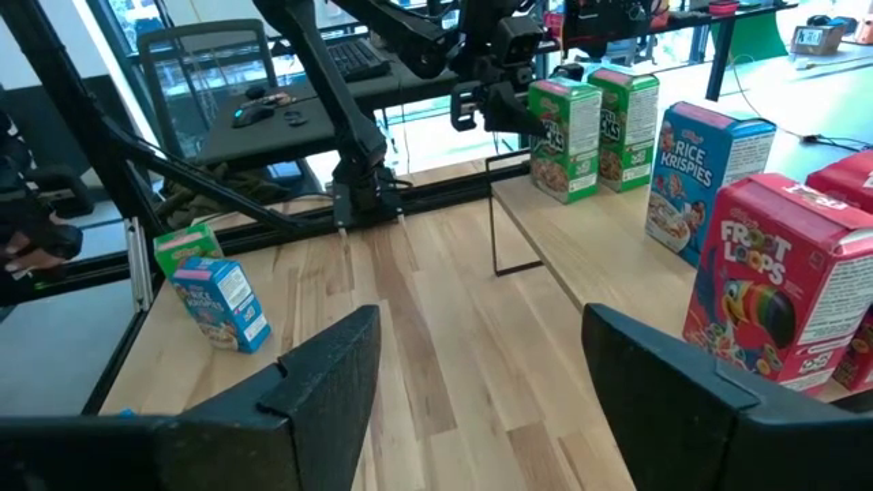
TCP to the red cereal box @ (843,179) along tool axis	148 mm.
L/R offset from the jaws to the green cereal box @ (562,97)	Right: 105 mm.
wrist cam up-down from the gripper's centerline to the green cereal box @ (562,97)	Up: 40 mm.
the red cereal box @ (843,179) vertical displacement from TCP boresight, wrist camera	Up: 5 mm.
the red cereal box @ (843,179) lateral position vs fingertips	Right: 212 mm.
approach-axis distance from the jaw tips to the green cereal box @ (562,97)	370 mm.
